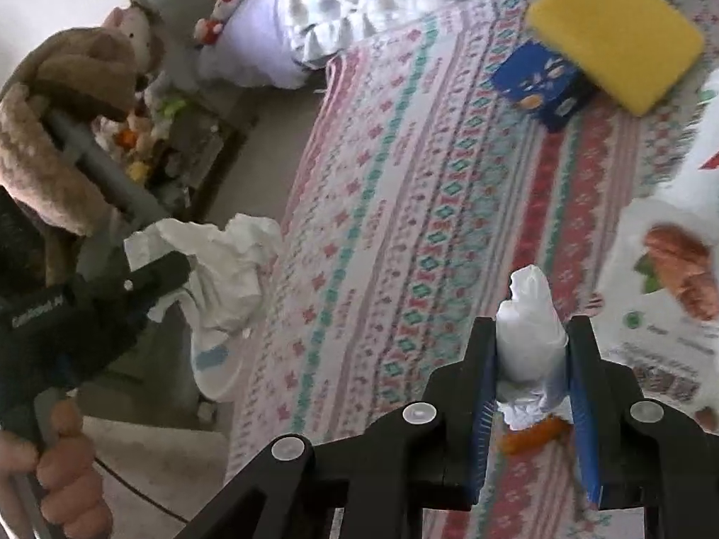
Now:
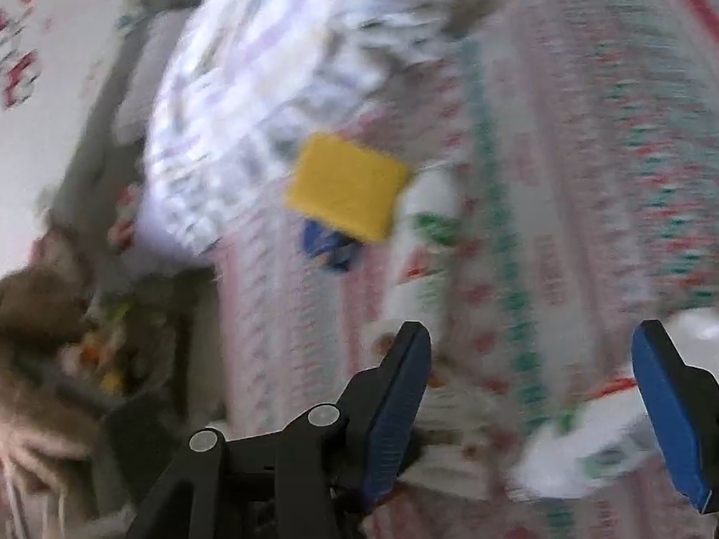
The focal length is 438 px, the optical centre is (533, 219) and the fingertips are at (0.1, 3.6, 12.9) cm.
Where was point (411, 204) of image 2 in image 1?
out of view
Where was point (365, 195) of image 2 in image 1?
[647, 49]
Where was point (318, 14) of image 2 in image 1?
out of view
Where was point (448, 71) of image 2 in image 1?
out of view
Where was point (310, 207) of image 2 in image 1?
[559, 32]
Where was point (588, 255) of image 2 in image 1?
out of view
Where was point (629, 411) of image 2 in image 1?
out of view
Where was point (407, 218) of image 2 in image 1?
out of view
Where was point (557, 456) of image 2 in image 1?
out of view
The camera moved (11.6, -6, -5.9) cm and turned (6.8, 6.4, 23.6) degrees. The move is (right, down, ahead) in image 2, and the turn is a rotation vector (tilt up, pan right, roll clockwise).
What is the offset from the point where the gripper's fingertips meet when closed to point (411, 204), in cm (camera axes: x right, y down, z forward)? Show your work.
Match in image 1: out of view, so can't triangulate
Estimated depth ≈ 25.3 cm
Right of the camera ≈ -7.2 cm
Down from the camera ≈ -0.9 cm
Offset = (right, down, depth) − fingertips = (-7.2, -0.9, 25.3) − (0.1, 3.6, 12.9) = (-7.3, -4.5, 12.4) cm
Between the fingers? no
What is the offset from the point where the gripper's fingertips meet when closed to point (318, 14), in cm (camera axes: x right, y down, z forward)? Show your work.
Match in image 1: out of view, so can't triangulate
Estimated depth ≈ 23.4 cm
Right of the camera ≈ -13.8 cm
Down from the camera ≈ -13.1 cm
Offset = (right, down, depth) − fingertips = (-13.8, -13.1, 23.4) − (0.1, 3.6, 12.9) = (-13.9, -16.7, 10.5) cm
Between the fingers? no
